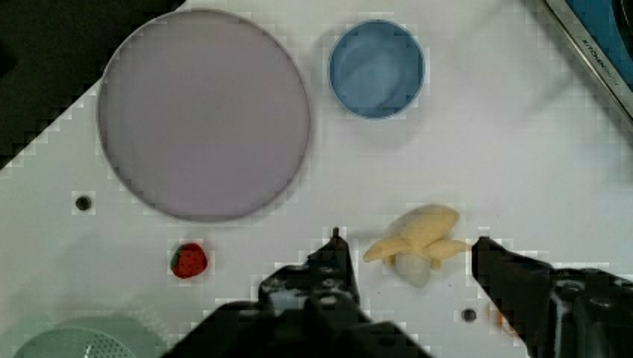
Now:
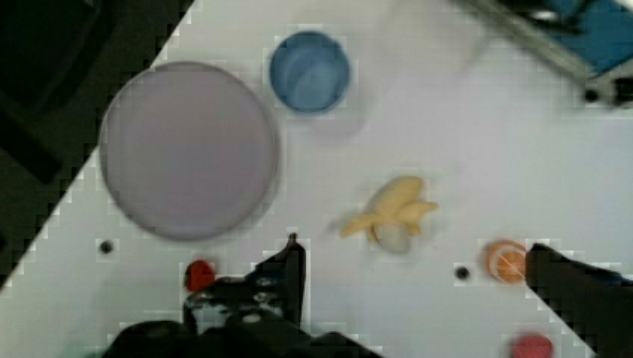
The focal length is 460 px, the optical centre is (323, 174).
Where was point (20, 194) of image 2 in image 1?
[16, 118]
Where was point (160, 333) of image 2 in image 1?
on the gripper
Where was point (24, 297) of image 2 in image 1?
out of view
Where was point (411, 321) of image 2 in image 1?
hidden
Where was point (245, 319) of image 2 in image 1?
on the gripper
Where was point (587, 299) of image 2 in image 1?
on the gripper
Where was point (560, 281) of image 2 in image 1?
on the gripper
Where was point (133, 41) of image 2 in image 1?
out of view
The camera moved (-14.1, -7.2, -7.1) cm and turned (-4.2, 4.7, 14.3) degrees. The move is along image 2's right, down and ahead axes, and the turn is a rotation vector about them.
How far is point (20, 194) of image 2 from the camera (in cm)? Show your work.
Same point in image 1: (16, 118)
Lens distortion: small
Without the rotation = (16, 118) rotated by (4.2, -4.7, -14.3) degrees = (-53, 167)
Disparity in x = -53 - 20 = -73 px
Pixels from centre = -53 - 323 = -376 px
Depth = (focal length * move right - pixels from centre * move ahead) / disparity = (460 * (-14.1) - (-376) * (-7.1)) / (-73) = (-6486 - 2669.6) / (-73) = -9155.6 / (-73) = 125.4 cm
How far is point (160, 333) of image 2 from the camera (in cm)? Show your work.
Same point in image 1: it moves with the camera, so can't triangulate
Depth by eye ≈ 9.3 cm
